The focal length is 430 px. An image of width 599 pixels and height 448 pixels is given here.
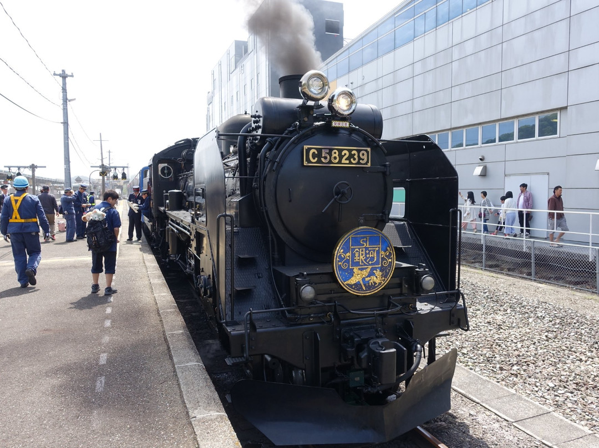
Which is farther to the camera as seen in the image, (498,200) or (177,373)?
(498,200)

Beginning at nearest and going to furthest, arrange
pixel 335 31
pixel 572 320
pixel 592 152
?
1. pixel 572 320
2. pixel 592 152
3. pixel 335 31

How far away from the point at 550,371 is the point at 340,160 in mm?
3074

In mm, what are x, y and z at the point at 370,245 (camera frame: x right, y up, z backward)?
(577, -174, -3484)

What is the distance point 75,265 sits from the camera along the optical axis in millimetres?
8492

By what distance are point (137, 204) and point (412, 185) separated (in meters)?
11.1

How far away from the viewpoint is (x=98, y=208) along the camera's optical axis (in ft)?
21.5

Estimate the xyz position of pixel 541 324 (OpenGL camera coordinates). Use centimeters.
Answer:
(322, -134, -568)

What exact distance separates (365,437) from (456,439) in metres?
0.83

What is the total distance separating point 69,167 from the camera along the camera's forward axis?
18.0m

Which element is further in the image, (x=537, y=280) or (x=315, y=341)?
(x=537, y=280)

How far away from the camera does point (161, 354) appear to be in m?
4.09

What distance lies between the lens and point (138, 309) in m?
5.62

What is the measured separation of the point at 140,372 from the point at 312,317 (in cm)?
163

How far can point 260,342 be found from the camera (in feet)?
10.3

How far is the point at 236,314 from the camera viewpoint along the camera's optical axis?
133 inches

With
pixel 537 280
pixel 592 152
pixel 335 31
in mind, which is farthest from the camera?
pixel 335 31

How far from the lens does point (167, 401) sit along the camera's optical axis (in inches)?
127

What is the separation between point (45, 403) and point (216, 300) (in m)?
1.49

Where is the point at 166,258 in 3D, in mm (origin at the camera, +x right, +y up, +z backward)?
(-2841, -729, -9141)

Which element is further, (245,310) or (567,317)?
(567,317)

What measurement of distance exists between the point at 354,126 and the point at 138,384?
289 cm

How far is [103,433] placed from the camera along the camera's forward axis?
2.85 metres
